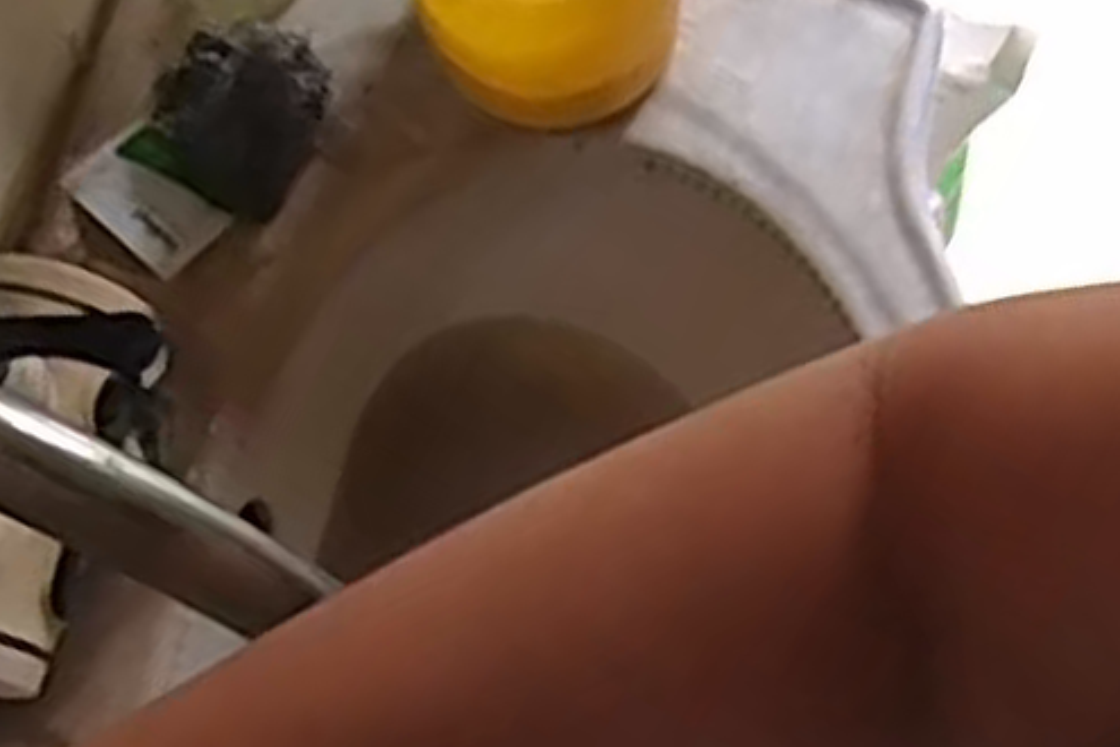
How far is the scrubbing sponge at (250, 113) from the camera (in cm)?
65.4
